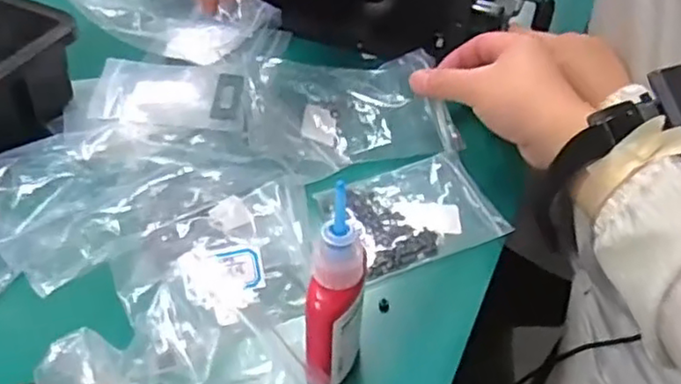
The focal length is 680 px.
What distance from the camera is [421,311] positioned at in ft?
1.526

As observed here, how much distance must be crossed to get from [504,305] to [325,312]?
2.424 feet

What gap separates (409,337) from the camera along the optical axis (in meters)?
0.450

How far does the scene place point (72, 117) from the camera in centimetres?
57.5

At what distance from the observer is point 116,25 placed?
62.0 centimetres

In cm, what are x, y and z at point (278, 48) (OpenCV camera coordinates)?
(-6.1, -14.2, 66.9)

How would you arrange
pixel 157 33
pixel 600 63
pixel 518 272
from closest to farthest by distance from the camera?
pixel 600 63
pixel 157 33
pixel 518 272

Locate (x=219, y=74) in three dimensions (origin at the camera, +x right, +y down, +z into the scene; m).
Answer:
(-0.107, -0.104, 0.600)

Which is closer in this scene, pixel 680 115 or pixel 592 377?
pixel 680 115

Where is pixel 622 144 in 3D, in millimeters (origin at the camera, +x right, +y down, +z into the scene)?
(181, -31, 436)

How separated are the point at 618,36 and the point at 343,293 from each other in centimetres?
37.2

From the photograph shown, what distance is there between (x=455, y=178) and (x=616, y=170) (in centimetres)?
13.9

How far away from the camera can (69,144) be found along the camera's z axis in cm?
52.2

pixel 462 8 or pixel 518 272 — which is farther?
pixel 518 272

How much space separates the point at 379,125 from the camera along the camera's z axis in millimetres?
567

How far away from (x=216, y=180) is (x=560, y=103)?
0.847ft

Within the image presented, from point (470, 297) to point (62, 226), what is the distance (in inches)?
10.76

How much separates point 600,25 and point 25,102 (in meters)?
0.490

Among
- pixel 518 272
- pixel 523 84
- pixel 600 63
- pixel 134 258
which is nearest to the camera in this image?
pixel 134 258

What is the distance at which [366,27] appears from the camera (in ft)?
2.232

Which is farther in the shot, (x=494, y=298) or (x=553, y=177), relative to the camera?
(x=494, y=298)

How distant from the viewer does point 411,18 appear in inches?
26.61

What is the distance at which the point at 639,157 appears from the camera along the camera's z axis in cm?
42.7
